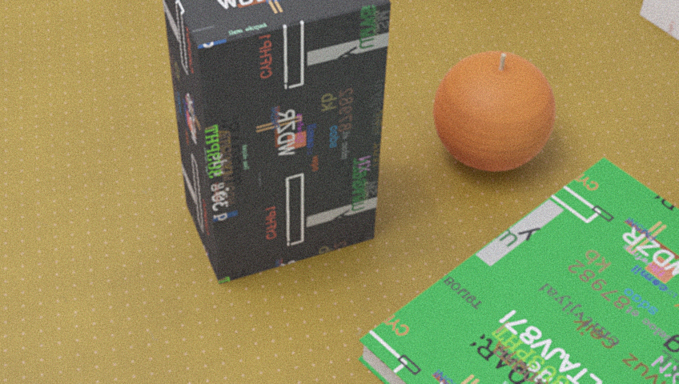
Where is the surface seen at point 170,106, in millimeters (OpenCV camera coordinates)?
(-101, -51, 677)

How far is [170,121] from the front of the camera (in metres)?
0.669

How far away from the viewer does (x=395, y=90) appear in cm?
69.2

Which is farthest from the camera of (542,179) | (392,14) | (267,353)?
(392,14)

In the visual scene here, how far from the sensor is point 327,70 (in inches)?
20.01

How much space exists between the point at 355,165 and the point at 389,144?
10.2 cm

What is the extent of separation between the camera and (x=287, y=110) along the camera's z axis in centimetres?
51.6

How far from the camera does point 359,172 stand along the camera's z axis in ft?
1.861

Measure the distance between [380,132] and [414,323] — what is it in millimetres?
94

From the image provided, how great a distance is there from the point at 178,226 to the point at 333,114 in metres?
0.131

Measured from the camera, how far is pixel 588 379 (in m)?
0.535

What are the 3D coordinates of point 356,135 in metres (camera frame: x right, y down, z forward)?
(0.008, -0.027, 0.547)

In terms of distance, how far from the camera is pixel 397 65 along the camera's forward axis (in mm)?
707

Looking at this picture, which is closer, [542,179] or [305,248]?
[305,248]

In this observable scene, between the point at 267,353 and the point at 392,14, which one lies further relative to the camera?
the point at 392,14

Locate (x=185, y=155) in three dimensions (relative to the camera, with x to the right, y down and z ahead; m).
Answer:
(-0.078, -0.019, 0.580)

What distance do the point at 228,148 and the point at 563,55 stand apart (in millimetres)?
283

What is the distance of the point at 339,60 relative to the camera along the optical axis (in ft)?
1.661

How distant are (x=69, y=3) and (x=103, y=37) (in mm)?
42

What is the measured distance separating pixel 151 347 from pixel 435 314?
0.140 meters

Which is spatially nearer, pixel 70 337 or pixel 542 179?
pixel 70 337

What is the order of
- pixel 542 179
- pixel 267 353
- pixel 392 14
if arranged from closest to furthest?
pixel 267 353 < pixel 542 179 < pixel 392 14

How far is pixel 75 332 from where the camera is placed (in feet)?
1.860
